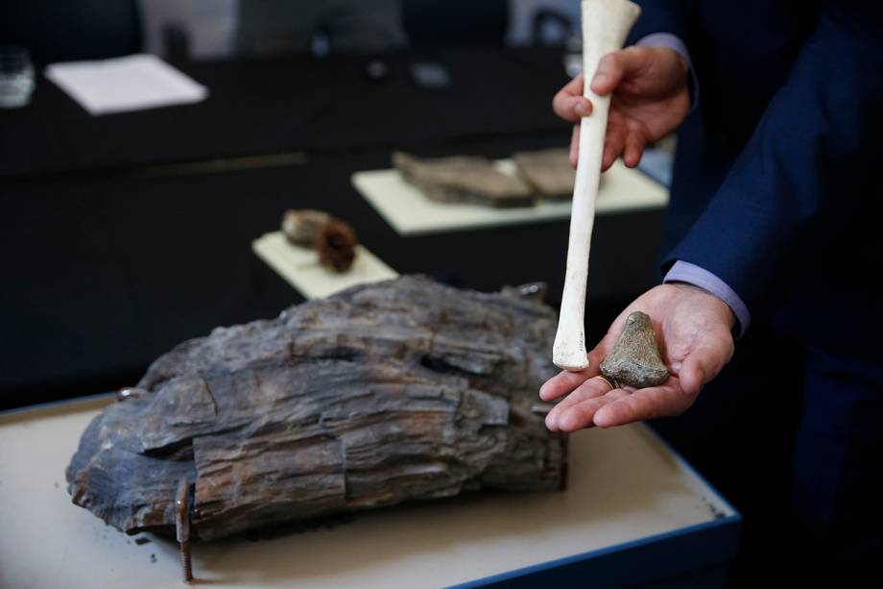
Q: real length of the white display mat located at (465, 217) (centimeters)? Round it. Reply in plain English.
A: The physical length of the white display mat located at (465, 217) comes to roughly 38 cm.
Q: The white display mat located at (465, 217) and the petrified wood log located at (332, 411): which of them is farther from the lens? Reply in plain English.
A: Comparing the petrified wood log located at (332, 411) and the white display mat located at (465, 217), the more distant object is the white display mat.
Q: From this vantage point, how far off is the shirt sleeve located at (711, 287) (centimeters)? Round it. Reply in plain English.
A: The shirt sleeve located at (711, 287) appears at a camera distance of 118 cm.
